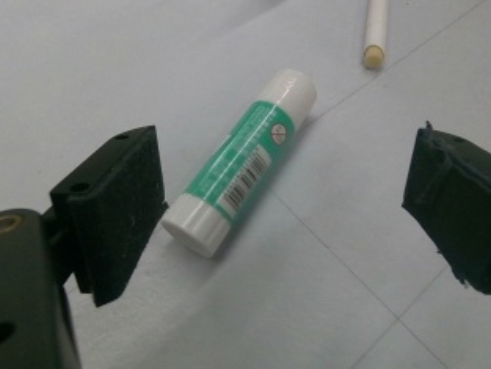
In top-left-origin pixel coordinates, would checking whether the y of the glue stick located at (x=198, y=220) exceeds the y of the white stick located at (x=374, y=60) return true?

Yes.

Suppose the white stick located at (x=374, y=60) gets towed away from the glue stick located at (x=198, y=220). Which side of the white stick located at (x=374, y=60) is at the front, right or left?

Right.

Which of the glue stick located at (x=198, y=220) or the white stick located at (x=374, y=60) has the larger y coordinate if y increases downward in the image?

The glue stick.

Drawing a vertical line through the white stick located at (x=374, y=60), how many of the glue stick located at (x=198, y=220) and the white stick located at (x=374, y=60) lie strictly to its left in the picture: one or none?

One.

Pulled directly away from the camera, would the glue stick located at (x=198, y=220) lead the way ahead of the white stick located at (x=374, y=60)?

No.

